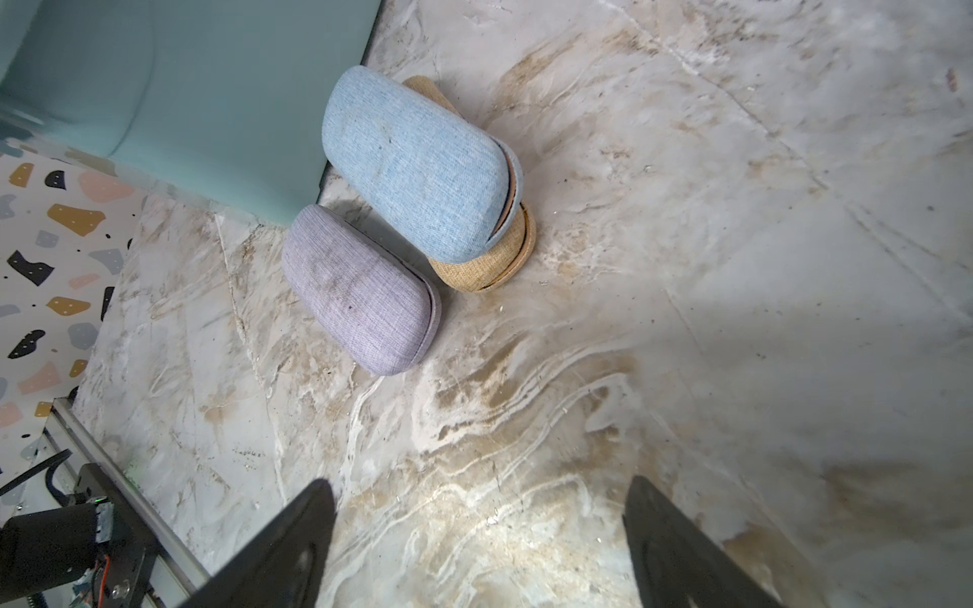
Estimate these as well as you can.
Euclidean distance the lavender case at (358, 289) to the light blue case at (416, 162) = 8.1 centimetres
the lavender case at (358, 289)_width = 6.0 centimetres
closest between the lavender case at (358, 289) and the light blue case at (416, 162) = the light blue case
